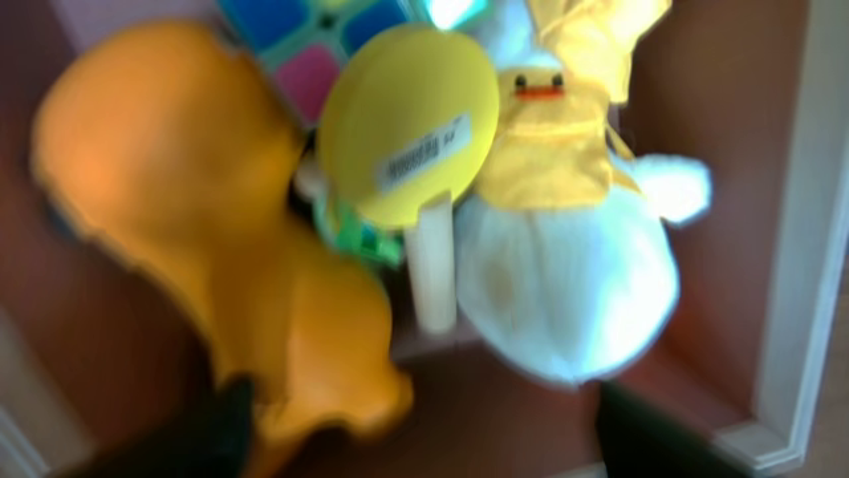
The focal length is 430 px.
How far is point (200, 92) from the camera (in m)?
0.102
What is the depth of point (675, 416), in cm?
15.0
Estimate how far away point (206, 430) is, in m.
0.073
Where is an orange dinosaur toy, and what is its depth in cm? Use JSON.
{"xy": [169, 144], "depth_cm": 10.2}
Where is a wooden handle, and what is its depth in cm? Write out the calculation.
Position in the image: (429, 238)
Edge pixels: (409, 267), (454, 265)
Span in pixels = √((454 − 409)² + (267 − 265)²) = 45 px
Actual span ≈ 1.3 cm
Distance from the camera = focal length × actual span ÷ span in pixels = 430 × 1.3 ÷ 45 = 12.4 cm
